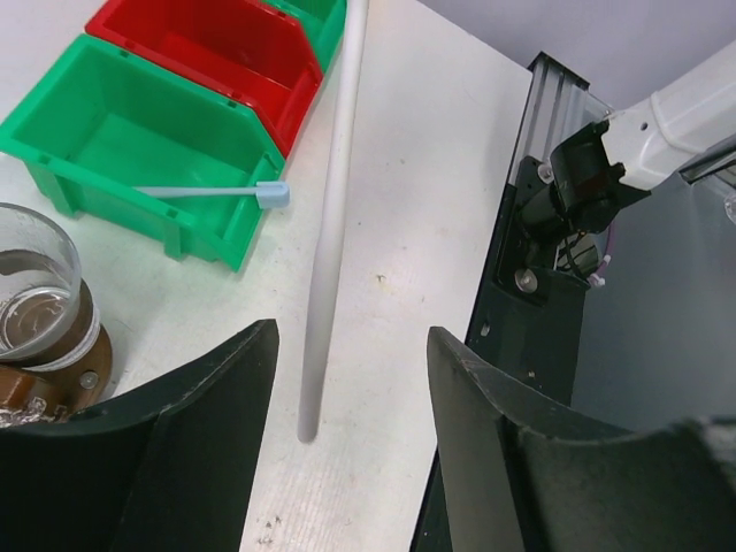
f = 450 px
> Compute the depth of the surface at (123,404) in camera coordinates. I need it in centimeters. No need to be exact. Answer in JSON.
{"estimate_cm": 8}
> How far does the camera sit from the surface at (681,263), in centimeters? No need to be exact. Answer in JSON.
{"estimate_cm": 63}
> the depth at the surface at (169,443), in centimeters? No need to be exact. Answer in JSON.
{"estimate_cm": 7}
